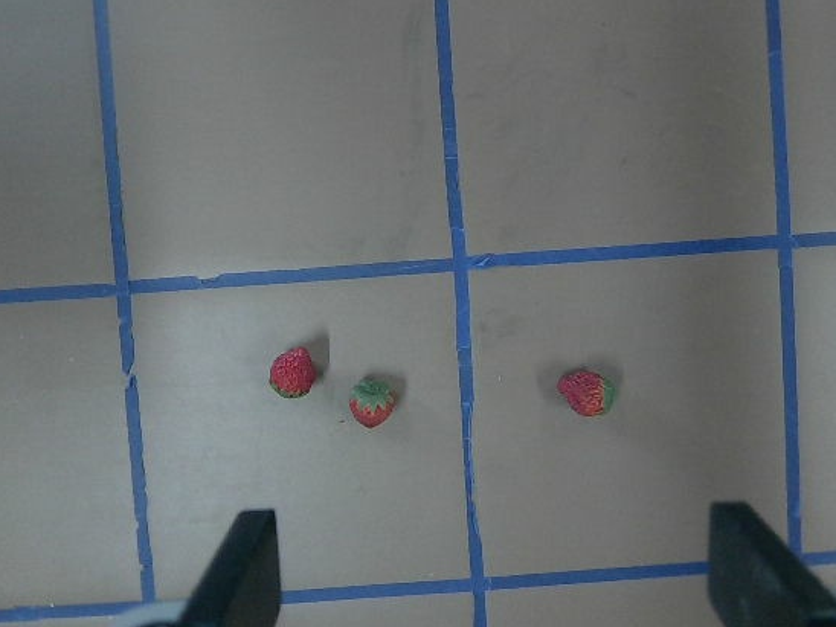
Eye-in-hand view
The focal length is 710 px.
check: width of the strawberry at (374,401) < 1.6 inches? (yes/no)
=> yes
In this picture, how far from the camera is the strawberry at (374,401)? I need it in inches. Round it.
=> Relative to the camera, the strawberry at (374,401) sits at a depth of 19 inches.
